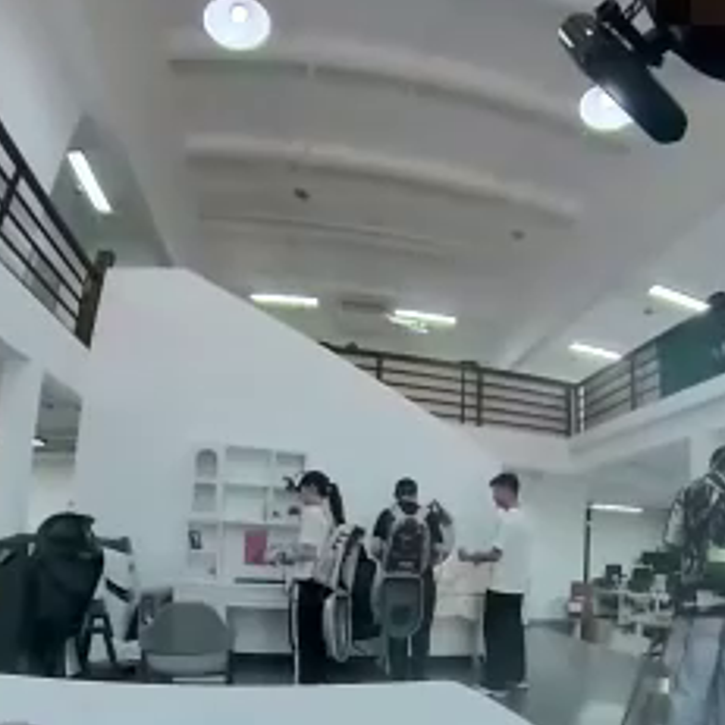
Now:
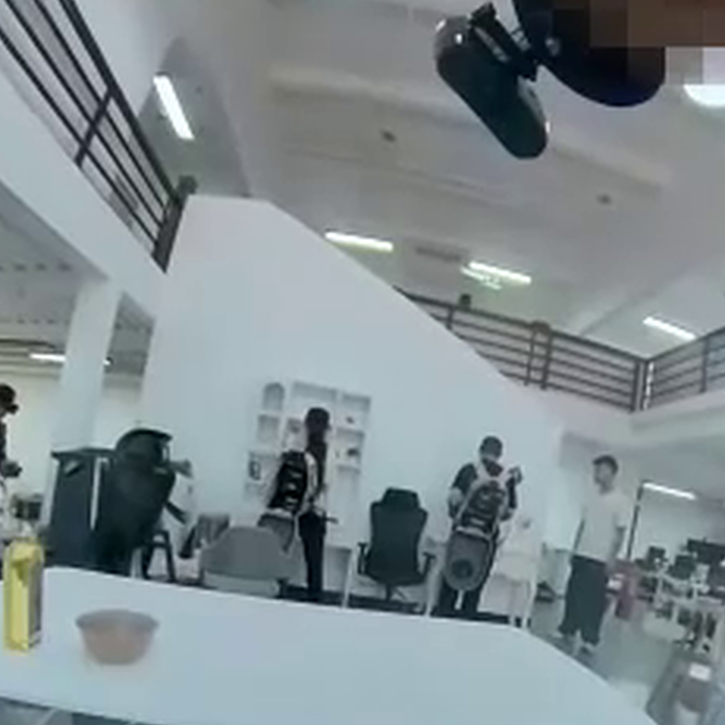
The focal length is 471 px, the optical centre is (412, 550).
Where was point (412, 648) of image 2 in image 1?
[338, 718]
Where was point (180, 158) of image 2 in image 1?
[97, 232]
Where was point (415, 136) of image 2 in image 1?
[329, 192]
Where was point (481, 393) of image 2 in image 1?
[416, 437]
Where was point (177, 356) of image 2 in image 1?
[107, 431]
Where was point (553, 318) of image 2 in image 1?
[481, 355]
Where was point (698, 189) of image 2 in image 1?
[606, 213]
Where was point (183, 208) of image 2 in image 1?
[103, 282]
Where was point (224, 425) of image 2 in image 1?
[161, 496]
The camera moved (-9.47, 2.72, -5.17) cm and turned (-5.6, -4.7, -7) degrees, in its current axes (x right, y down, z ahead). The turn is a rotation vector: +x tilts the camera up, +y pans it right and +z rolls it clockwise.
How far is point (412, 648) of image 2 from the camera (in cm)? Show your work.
Same point in image 1: (338, 718)
Lens distortion: too large to triangulate
Estimated depth ≈ 88.3 cm
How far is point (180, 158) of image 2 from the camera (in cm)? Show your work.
Same point in image 1: (97, 232)
Lens distortion: too large to triangulate
Estimated depth ≈ 371.5 cm
